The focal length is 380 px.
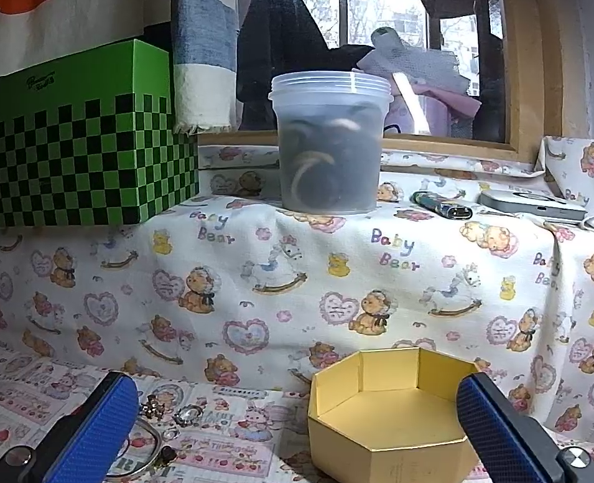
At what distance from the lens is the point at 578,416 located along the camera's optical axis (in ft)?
0.91

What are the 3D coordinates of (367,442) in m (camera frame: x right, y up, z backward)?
(0.048, -0.134, -0.228)

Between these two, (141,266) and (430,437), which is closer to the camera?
(430,437)

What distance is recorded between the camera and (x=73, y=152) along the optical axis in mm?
242

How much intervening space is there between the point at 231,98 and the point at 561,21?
1.239 feet

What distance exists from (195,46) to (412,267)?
23.7 centimetres

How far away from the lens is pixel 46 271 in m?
0.29

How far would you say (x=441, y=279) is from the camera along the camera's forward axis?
257 mm

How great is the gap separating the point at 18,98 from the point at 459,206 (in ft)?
1.18

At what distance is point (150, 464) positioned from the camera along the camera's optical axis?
0.661ft

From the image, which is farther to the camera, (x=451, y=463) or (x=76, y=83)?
(x=76, y=83)

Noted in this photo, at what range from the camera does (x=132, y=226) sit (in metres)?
0.28

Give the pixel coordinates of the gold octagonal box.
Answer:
(389, 445)

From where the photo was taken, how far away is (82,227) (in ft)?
0.92

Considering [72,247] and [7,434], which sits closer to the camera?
[7,434]

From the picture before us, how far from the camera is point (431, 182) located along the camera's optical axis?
35.3 cm

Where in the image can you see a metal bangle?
[140,457]

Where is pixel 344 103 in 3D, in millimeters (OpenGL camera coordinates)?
(34, 99, -259)

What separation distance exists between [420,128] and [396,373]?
0.29m
